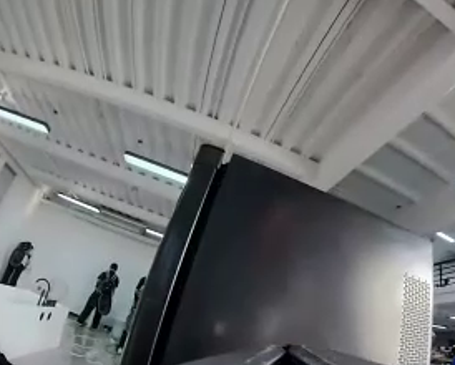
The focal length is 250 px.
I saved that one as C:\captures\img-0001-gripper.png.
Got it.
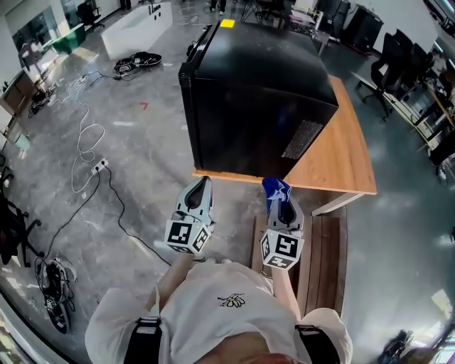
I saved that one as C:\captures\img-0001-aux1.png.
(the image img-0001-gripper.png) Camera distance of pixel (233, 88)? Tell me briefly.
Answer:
Maybe 239.1 cm.
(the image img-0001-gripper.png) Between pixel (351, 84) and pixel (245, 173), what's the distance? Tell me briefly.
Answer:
Approximately 203.4 cm.
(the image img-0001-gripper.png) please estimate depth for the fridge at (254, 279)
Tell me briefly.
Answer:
Estimated at 25.1 cm.
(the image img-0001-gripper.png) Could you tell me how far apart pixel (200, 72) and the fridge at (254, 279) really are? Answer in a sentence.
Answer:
It comes to 240.7 cm.
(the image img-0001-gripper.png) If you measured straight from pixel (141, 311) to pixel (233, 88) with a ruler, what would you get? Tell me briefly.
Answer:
Roughly 239.8 cm in a straight line.
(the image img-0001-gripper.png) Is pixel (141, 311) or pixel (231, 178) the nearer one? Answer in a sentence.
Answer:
It's pixel (141, 311).
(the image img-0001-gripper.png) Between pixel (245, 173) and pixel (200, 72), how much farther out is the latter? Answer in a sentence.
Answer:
I'd say 204.2 cm.
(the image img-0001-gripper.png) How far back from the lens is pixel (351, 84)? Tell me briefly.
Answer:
189.2 cm or so.
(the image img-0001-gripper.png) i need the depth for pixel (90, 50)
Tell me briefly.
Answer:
Maybe 248.5 cm.
